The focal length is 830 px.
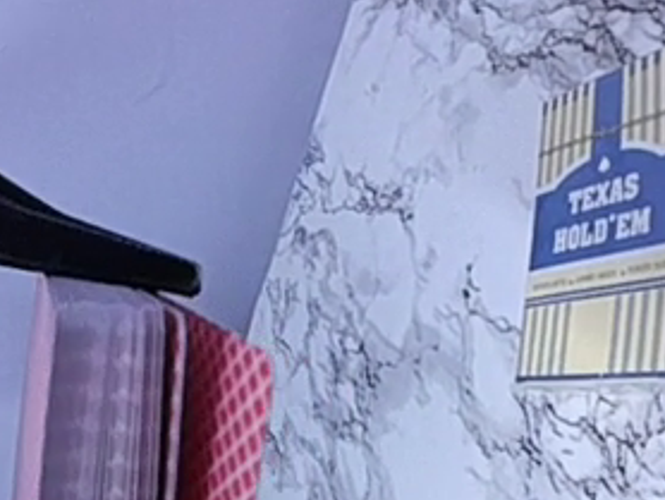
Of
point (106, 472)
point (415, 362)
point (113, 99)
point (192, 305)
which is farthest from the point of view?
point (192, 305)

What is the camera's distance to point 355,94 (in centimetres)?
47.9

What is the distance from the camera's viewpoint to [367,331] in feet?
1.274

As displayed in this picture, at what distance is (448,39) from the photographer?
0.381 m

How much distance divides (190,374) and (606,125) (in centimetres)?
16.8

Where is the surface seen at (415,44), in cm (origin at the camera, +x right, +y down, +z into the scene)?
(4.2, -10.6, 41.5)

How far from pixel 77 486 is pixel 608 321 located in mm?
154

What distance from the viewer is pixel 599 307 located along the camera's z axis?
0.686ft

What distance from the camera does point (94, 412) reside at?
88 mm

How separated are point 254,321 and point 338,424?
0.179 metres

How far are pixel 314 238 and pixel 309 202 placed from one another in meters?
0.031

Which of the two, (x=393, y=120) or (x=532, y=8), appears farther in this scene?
(x=393, y=120)

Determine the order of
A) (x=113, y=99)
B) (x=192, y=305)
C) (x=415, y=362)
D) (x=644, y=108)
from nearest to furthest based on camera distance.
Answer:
1. (x=644, y=108)
2. (x=415, y=362)
3. (x=113, y=99)
4. (x=192, y=305)

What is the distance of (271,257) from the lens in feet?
1.992

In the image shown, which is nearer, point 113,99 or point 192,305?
point 113,99

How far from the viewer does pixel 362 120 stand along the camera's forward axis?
1.502 feet

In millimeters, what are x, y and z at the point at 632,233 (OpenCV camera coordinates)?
(77, -6, 204)

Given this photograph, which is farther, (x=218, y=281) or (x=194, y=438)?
(x=218, y=281)

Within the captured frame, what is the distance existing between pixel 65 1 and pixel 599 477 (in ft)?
1.474

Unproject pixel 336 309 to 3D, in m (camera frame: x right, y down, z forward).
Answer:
(0.002, 0.031, 0.431)

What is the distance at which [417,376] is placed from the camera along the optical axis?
33.4cm

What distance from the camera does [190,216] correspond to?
0.582m

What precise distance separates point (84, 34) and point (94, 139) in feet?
0.239
